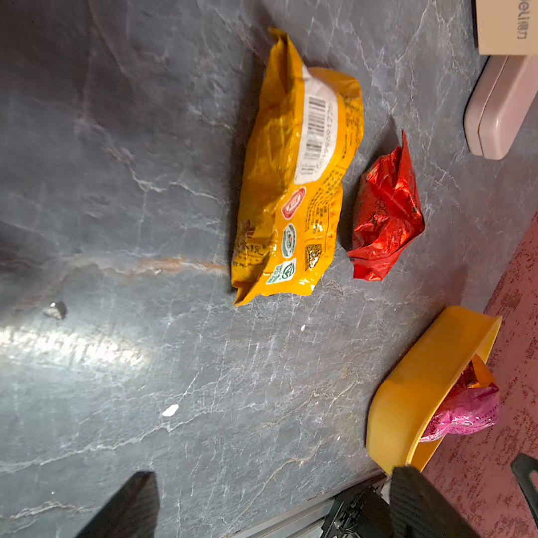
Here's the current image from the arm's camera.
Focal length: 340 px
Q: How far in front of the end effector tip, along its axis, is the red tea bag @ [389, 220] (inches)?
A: 5.3 inches.
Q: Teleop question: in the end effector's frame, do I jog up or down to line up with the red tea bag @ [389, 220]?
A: For pointing at the red tea bag @ [389, 220], the required vertical shift in the tool frame is up.
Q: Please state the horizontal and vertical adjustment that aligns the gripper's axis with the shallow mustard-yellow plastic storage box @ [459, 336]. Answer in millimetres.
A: Shift 231 millimetres to the right and 144 millimetres down.
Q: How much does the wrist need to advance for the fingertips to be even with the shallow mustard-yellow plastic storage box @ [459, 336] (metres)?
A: Estimated 0.289 metres.
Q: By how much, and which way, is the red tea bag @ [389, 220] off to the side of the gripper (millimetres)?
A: Around 68 millimetres to the right.
